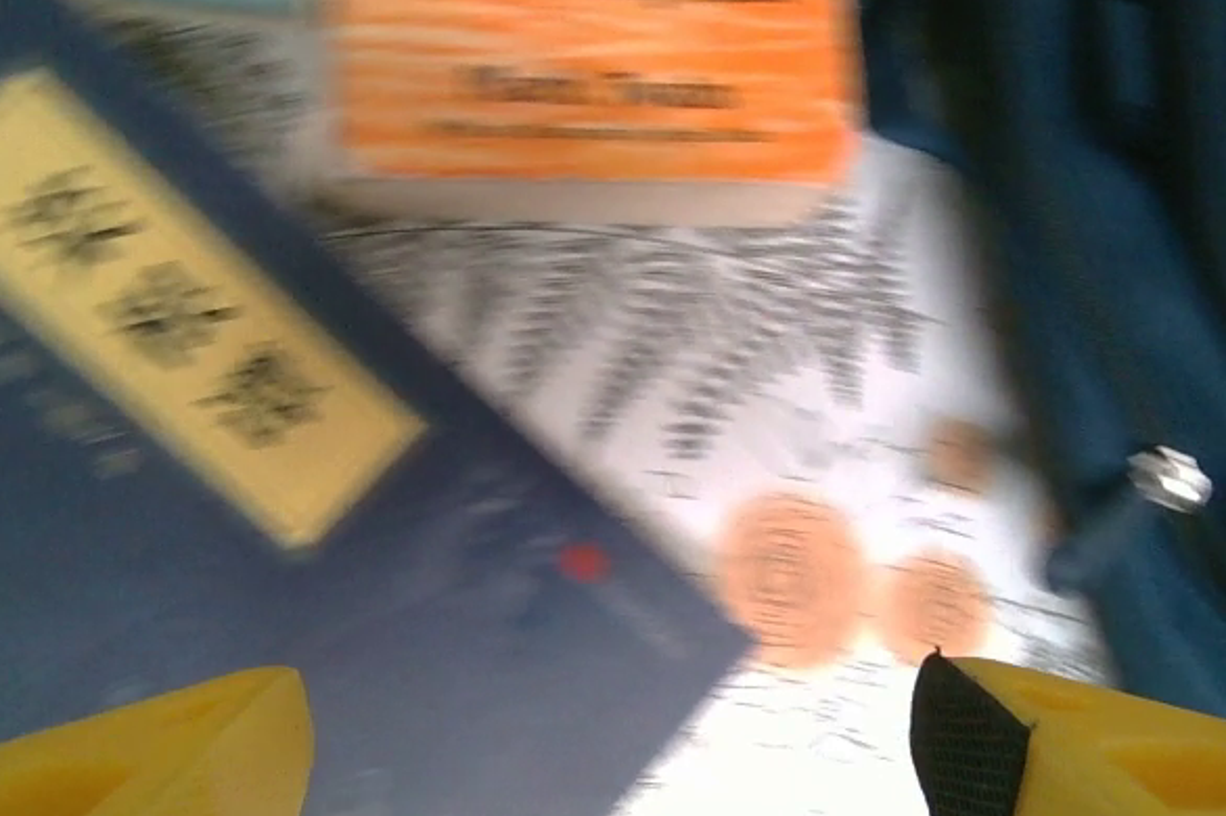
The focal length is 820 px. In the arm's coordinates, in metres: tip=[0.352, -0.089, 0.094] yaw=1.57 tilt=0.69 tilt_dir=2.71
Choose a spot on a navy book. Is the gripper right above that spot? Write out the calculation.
Navy book: pixel (201, 467)
Where the gripper would land: (507, 638)
Offset right in the picture ≈ -0.054 m
Offset up in the picture ≈ 0.032 m
Picture right, in the arm's axes = (cos(yaw), sin(yaw)) = (cos(1.57), sin(1.57)) = (0.001, 1.000)
Picture up, in the arm's axes = (-sin(yaw), cos(yaw)) = (-1.000, 0.001)
Move = offset right × picture right + offset up × picture up = -0.054 × (0.001, 1.000) + 0.032 × (-1.000, 0.001) = (-0.032, -0.054) m
New position = tip + move = (0.352, -0.089) + (-0.032, -0.054) = (0.320, -0.143) m
Distance to move = √((-0.032)² + (-0.054)²) = 0.063 m
Lined up (within 0.02 m)? 0.063 ≥ 0.02, so no
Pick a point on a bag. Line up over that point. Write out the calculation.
Bag: pixel (1084, 32)
Where the gripper would land: (507, 638)
Offset right in the picture ≈ 0.121 m
Offset up in the picture ≈ 0.126 m
Picture right, in the arm's axes = (cos(yaw), sin(yaw)) = (cos(1.57), sin(1.57)) = (0.001, 1.000)
Picture up, in the arm's axes = (-sin(yaw), cos(yaw)) = (-1.000, 0.001)
Move = offset right × picture right + offset up × picture up = 0.121 × (0.001, 1.000) + 0.126 × (-1.000, 0.001) = (-0.126, 0.121) m
New position = tip + move = (0.352, -0.089) + (-0.126, 0.121) = (0.226, 0.032) m
Distance to move = √((-0.126)² + 0.121²) = 0.175 m
Lined up to begin with (within 0.02 m)? 0.175 ≥ 0.02, so no
